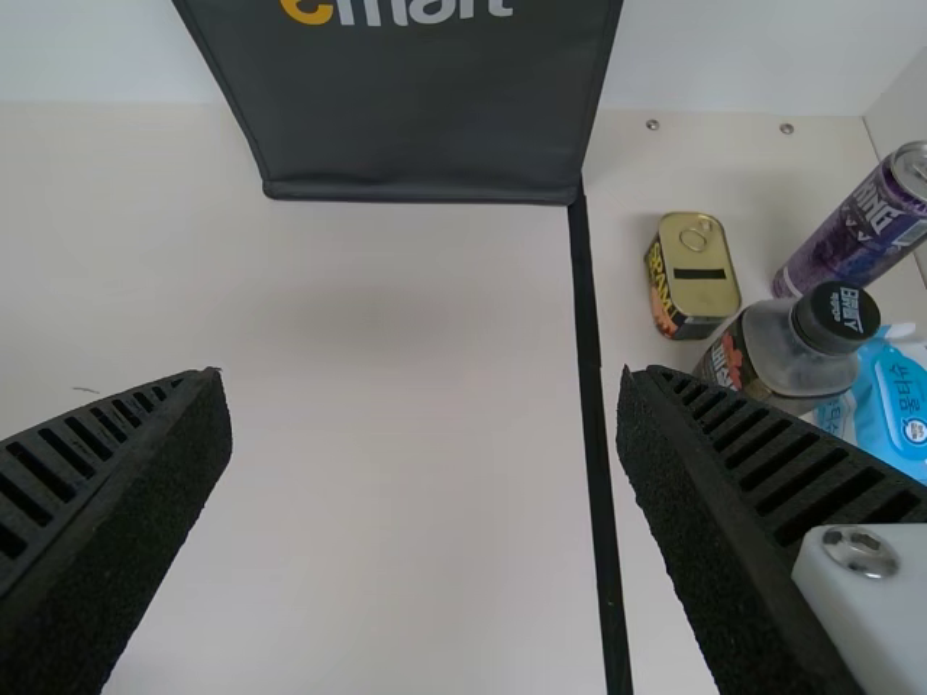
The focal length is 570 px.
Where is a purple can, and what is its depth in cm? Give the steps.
Position in the image: (855, 230)
Edges: (839, 207), (898, 263)
Size in pixels = sqrt((898 - 839)**2 + (263 - 207)**2) = 81 px
Actual size ~ 5.8 cm
Depth = focal length * actual size / size in pixels = 570 * 5.8 / 81 = 40.8 cm
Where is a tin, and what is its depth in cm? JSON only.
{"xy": [694, 277], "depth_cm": 46.5}
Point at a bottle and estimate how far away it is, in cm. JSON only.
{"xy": [795, 349], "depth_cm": 34.1}
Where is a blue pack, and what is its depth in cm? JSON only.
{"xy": [897, 407], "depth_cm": 37.4}
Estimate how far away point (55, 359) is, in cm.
47.2
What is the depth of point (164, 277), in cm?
50.6
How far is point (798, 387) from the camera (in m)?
0.348
